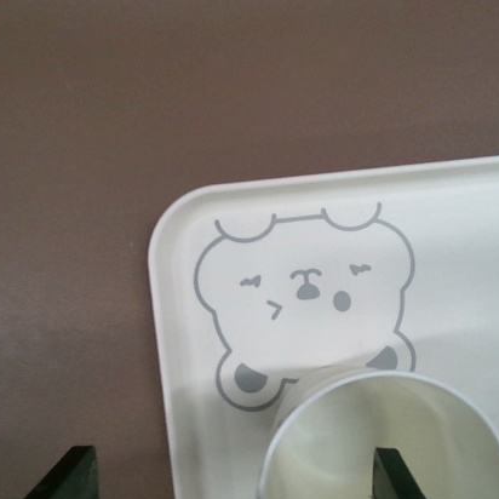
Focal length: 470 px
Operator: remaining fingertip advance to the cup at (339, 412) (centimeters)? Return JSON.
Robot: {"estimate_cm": 5.5}
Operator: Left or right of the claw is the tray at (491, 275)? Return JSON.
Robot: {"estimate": "right"}
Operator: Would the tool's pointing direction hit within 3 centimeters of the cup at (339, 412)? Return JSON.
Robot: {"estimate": false}
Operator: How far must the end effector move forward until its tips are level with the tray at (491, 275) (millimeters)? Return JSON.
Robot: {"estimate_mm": 66}
